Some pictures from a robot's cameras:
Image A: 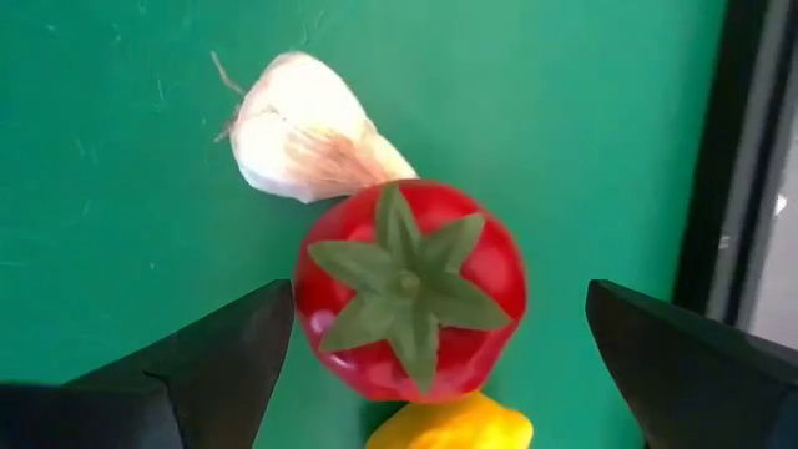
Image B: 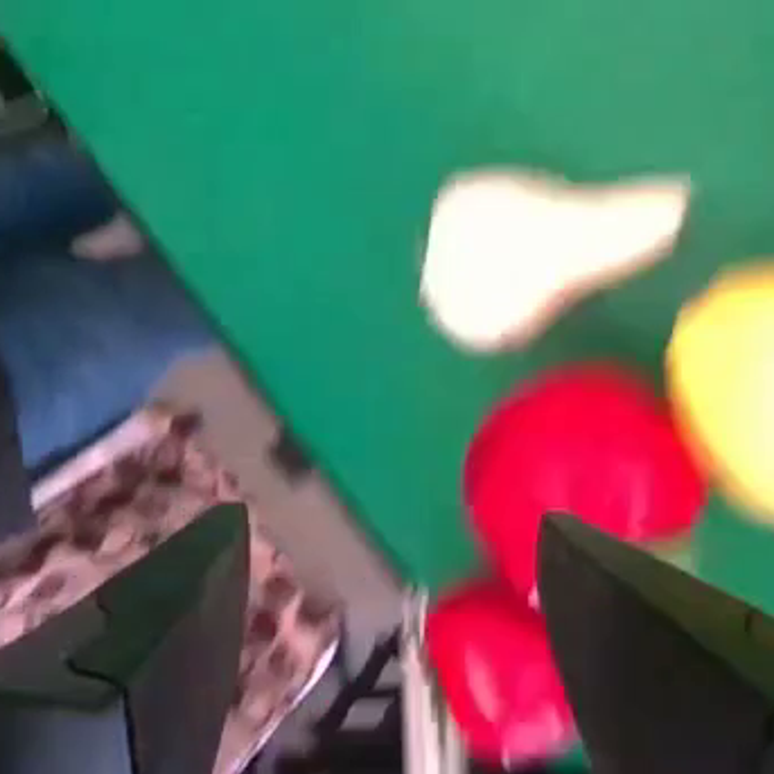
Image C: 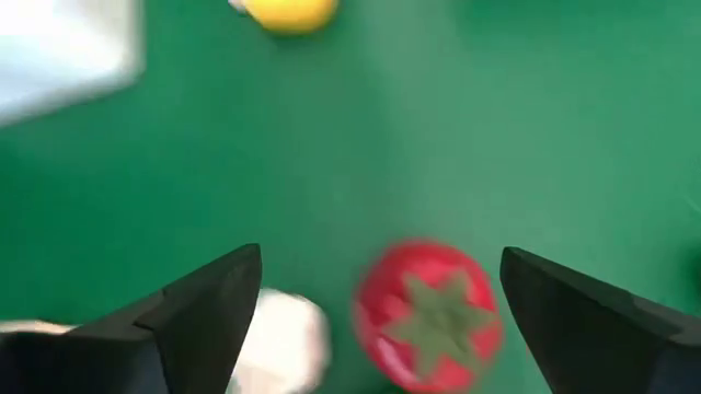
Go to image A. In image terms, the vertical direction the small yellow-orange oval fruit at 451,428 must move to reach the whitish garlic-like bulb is up.
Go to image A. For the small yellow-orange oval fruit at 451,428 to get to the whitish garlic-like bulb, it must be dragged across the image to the left.
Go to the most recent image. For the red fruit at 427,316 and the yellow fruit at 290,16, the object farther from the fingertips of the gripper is the yellow fruit.
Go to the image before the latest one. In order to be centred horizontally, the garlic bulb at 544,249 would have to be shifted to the left.
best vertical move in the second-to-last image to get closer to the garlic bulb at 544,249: up
